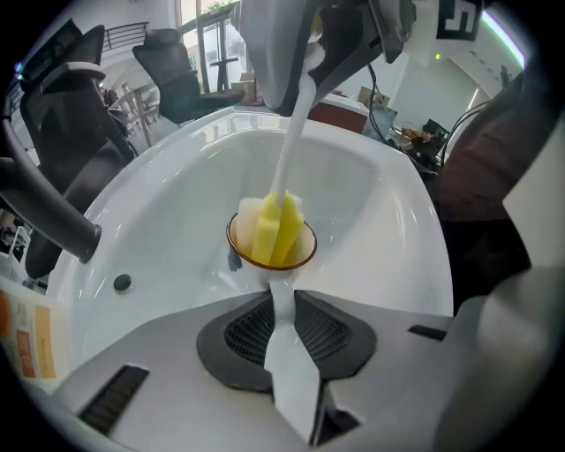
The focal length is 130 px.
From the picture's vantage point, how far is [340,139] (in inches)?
7.33

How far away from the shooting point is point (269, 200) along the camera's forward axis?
97 mm

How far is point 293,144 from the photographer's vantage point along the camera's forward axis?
8.2cm

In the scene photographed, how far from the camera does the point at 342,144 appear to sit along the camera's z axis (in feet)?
0.590

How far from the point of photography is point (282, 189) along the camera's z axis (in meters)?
0.096

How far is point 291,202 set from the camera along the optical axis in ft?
0.337

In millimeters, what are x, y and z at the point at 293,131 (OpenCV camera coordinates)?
(7, -62, 77)

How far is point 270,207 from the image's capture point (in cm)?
9.7

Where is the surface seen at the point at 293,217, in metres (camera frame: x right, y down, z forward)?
(0.008, -0.006, 0.105)

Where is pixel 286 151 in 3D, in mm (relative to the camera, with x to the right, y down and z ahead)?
(2, -51, 84)

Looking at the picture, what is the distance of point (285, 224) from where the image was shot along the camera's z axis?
0.348 ft

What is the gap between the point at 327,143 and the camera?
18.1 centimetres
